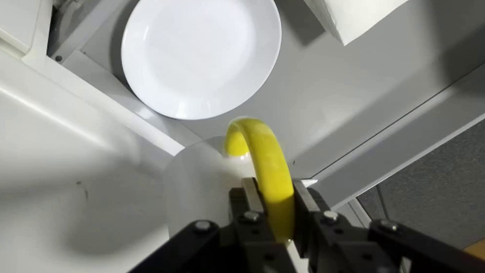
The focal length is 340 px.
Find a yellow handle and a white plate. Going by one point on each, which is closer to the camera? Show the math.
Yellow handle: pixel (250, 137), depth ≈ 16.5 cm
White plate: pixel (202, 36), depth ≈ 39.1 cm
Compare the depths: 16.5 < 39.1
Closer to the camera: yellow handle
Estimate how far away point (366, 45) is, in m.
0.466
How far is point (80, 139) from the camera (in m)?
0.212
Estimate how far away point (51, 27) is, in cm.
33.3
